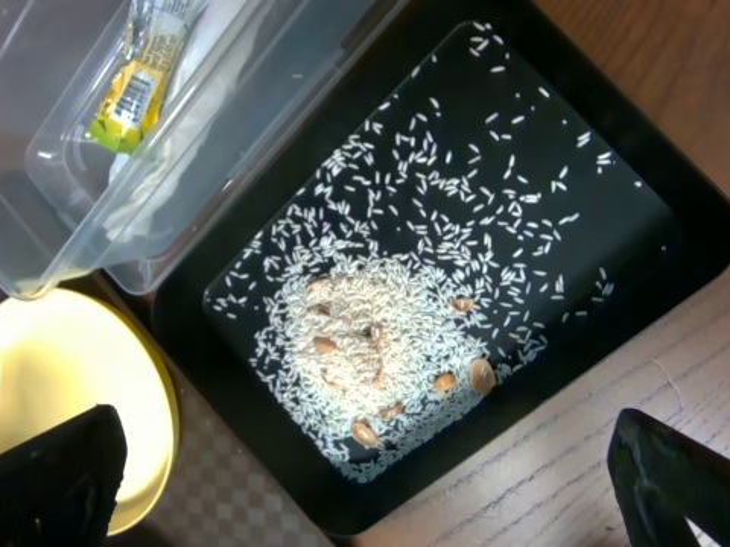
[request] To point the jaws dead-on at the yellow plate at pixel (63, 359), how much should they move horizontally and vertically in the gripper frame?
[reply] left 0.224 meters, down 0.141 meters
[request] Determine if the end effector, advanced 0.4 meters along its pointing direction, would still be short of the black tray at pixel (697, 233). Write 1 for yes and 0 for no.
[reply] 0
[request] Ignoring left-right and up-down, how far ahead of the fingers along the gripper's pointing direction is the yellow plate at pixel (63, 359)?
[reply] 0.233 meters
